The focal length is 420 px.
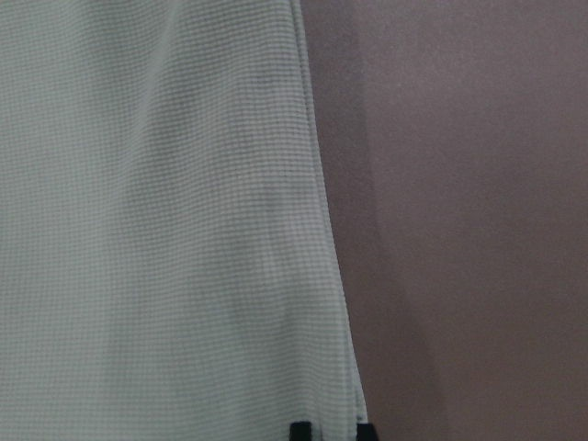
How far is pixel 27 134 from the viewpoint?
0.596ft

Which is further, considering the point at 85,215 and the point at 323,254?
the point at 85,215

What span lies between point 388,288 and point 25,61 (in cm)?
18.2

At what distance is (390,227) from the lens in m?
0.165

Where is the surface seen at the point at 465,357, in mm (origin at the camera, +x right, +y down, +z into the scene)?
(64, 52, 161)

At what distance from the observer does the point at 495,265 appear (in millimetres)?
159

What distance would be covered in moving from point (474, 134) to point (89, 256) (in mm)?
159

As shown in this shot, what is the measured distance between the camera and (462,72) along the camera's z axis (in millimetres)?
162

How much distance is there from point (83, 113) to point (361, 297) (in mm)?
138

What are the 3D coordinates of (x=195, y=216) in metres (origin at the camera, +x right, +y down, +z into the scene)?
(-0.037, -0.001, 0.159)

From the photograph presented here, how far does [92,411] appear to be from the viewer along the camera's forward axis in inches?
6.30

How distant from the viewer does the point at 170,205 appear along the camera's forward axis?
0.165 metres

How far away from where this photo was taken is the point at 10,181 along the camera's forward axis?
18.2 centimetres

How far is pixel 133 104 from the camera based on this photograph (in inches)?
6.87

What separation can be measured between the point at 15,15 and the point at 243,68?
113 mm

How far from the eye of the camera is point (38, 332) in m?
0.171

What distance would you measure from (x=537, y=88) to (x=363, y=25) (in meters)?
0.070

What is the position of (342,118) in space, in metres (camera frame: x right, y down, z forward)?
(0.019, -0.040, 0.168)

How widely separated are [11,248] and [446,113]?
18.6 centimetres
